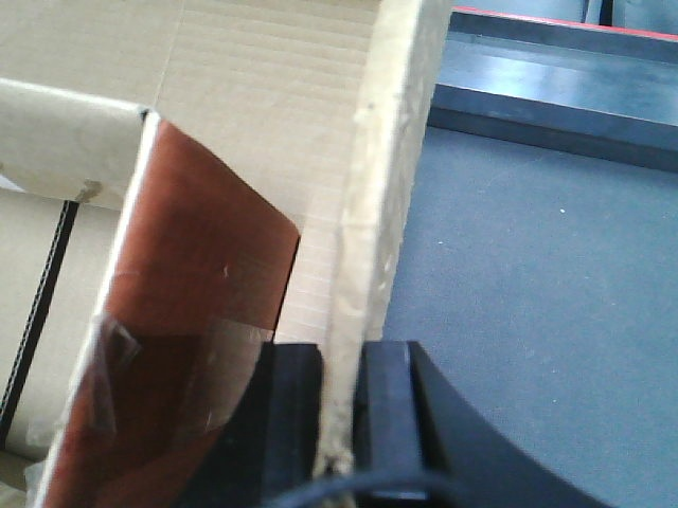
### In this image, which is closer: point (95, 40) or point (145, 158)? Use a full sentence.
The nearer to the camera, of point (95, 40) and point (145, 158), is point (145, 158).

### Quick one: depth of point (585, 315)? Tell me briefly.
The scene depth at point (585, 315) is 59.6cm.

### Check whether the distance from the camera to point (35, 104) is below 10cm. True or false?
False.

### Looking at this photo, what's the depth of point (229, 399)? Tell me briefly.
The camera sees point (229, 399) at a depth of 19.1cm.

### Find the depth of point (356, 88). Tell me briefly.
The distance between the lens and point (356, 88) is 28.8cm.

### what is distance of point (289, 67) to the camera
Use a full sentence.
Seen from the camera, point (289, 67) lies at a depth of 29.8cm.

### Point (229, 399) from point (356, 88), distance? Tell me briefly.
The distance separating point (229, 399) and point (356, 88) is roughly 17.8cm.

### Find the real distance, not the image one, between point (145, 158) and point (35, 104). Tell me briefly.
The estimated distance from point (35, 104) to point (145, 158) is 4.9cm.

